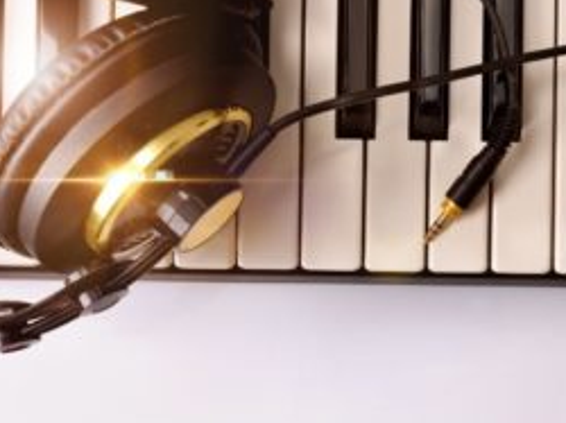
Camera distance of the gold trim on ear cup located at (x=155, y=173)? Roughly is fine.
56 centimetres

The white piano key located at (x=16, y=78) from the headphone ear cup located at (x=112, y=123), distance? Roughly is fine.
9 centimetres

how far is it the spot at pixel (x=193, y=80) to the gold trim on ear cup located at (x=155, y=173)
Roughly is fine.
3 centimetres

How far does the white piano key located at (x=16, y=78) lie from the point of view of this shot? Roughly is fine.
62 centimetres

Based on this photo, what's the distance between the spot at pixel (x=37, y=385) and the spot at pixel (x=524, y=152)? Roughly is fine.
22 centimetres

